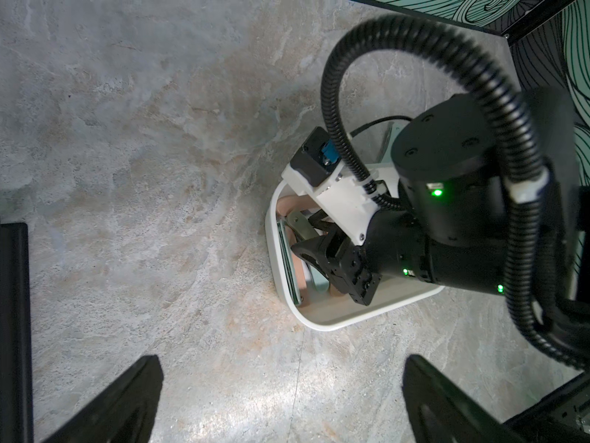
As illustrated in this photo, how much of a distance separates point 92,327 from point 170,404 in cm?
10.6

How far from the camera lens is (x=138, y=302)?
9.66 inches

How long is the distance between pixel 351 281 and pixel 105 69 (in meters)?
0.35

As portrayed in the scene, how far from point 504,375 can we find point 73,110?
27.94 inches

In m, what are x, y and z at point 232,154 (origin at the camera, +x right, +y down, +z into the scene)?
(-0.082, -0.080, 0.316)

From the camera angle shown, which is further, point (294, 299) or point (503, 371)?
point (503, 371)

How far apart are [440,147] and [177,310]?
269 millimetres

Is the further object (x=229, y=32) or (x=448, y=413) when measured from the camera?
(x=229, y=32)

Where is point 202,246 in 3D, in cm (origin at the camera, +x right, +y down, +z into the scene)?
(-10.8, 2.7, 28.1)

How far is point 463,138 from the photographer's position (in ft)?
0.43

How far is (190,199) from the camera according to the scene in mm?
285

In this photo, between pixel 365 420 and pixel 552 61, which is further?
pixel 552 61

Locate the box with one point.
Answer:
(312, 233)

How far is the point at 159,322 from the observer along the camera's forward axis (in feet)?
0.82

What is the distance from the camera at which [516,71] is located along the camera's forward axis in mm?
663

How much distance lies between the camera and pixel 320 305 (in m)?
0.31

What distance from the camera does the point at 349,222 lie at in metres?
0.22

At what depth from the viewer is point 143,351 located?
24.0 cm
